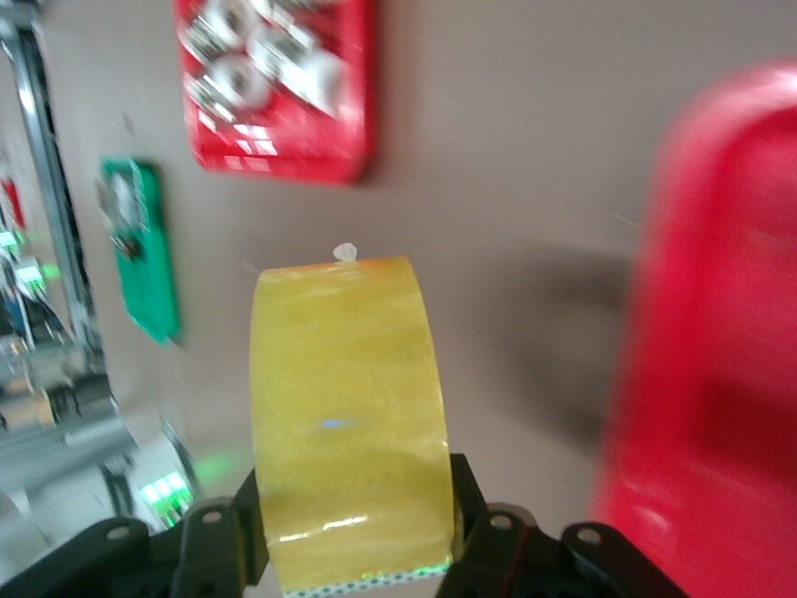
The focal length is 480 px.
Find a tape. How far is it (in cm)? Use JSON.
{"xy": [346, 417], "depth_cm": 12.8}
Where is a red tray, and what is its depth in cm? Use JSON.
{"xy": [722, 374], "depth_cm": 22.6}
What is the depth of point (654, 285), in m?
0.215
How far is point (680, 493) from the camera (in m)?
0.253
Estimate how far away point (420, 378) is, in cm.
13.1
